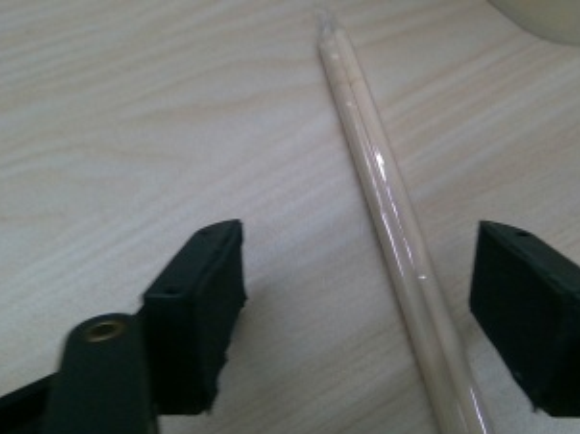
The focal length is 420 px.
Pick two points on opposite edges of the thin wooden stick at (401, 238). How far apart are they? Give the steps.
Physical span ≈ 1.1 cm
Edge pixels: (380, 245), (418, 233)
Span in the image = √((418 − 380)² + (245 − 233)²) = 40 px
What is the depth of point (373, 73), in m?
0.15
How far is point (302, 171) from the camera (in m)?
0.13
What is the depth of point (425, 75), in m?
0.15
